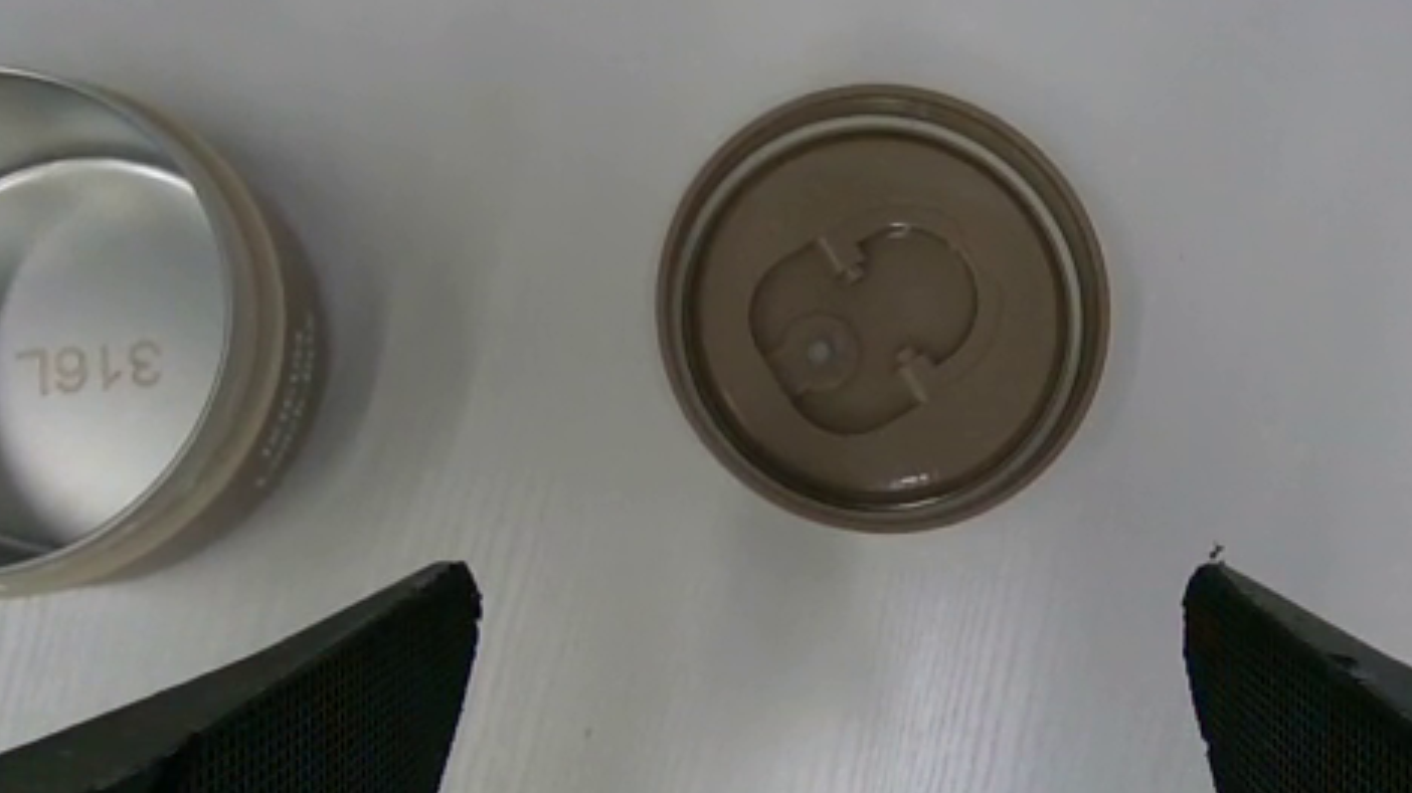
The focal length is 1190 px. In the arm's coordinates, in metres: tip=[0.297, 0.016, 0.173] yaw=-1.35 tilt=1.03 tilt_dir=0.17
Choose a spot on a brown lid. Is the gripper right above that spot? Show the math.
Brown lid: pixel (882, 296)
Where the gripper would land: (766, 601)
Offset right in the image ≈ 0.029 m
Offset up in the image ≈ 0.080 m
Image right, in the arm's axes = (cos(yaw), sin(yaw)) = (cos(-1.35), sin(-1.35)) = (0.219, -0.976)
Image up, in the arm's axes = (-sin(yaw), cos(yaw)) = (0.976, 0.219)
Move = offset right · image right + offset up · image up = 0.029 · (0.219, -0.976) + 0.080 · (0.976, 0.219) = (0.084, -0.011) m
Target = tip + move = (0.297, 0.016) + (0.084, -0.011) = (0.381, 0.005) m
Length of the move = √(0.084² + (-0.011)²) = 0.085 m
Lined up (within 0.02 m)? 0.085 ≥ 0.02, so no
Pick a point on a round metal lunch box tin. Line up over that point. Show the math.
Round metal lunch box tin: pixel (104, 330)
Where the gripper would land: (766, 601)
Offset right in the image ≈ -0.168 m
Offset up in the image ≈ 0.065 m
Image right, in the arm's axes = (cos(yaw), sin(yaw)) = (cos(-1.35), sin(-1.35)) = (0.219, -0.976)
Image up, in the arm's axes = (-sin(yaw), cos(yaw)) = (0.976, 0.219)
Move = offset right · image right + offset up · image up = -0.168 · (0.219, -0.976) + 0.065 · (0.976, 0.219) = (0.027, 0.178) m
Target = tip + move = (0.297, 0.016) + (0.027, 0.178) = (0.324, 0.194) m
Length of the move = √(0.027² + 0.178²) = 0.180 m
Already lined up (within 0.02 m)? 0.180 ≥ 0.02, so no
